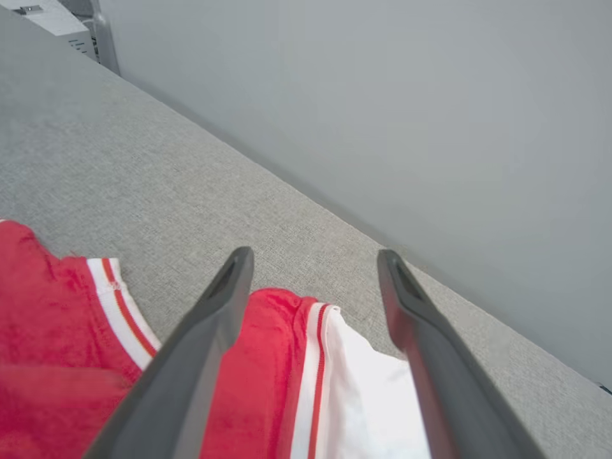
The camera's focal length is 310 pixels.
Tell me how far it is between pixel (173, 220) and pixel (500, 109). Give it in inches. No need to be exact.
13 inches
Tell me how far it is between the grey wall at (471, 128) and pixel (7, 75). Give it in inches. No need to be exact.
18 inches
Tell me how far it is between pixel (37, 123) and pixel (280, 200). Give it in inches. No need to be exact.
8 inches
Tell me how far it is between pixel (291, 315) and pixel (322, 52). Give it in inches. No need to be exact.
13 inches
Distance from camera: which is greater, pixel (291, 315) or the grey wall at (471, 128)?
The grey wall at (471, 128)
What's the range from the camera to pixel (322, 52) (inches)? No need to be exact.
15 inches
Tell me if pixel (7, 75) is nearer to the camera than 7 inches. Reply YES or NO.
NO
